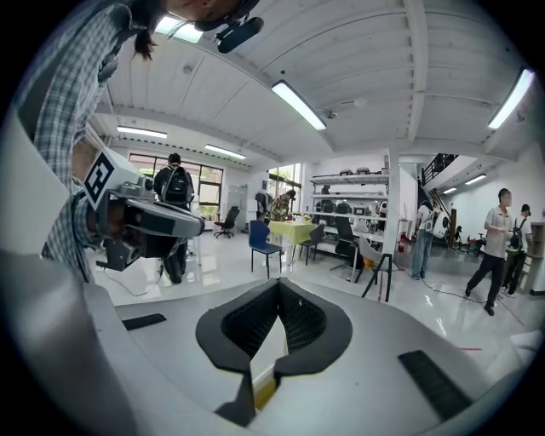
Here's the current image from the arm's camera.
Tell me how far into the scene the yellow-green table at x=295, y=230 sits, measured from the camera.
Close to 7.1 feet.
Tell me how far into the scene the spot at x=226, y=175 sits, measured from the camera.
Close to 15.9 feet.
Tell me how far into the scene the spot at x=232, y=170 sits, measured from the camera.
Close to 16.4 feet.
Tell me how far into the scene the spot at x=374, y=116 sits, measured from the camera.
Close to 5.3 feet.
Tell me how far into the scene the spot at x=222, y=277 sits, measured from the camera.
Close to 5.6 feet.
